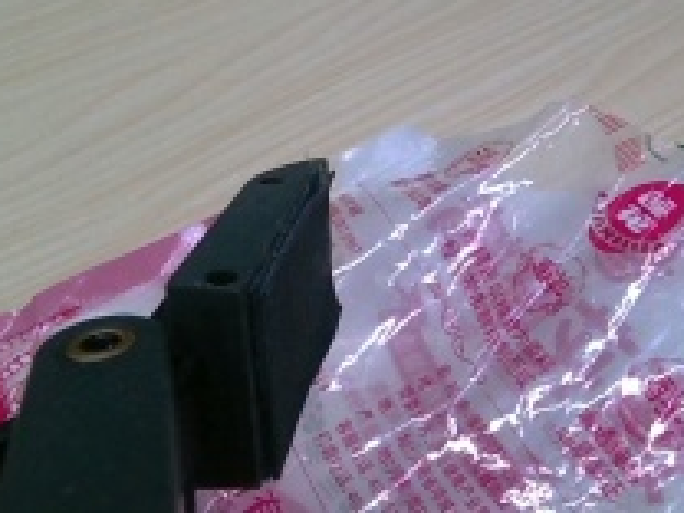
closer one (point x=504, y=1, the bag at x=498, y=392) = the bag at x=498, y=392
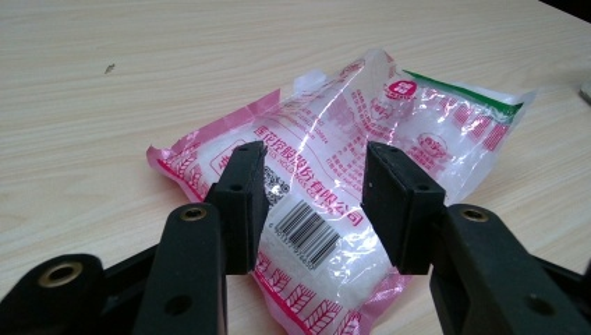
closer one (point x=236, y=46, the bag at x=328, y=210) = the bag at x=328, y=210
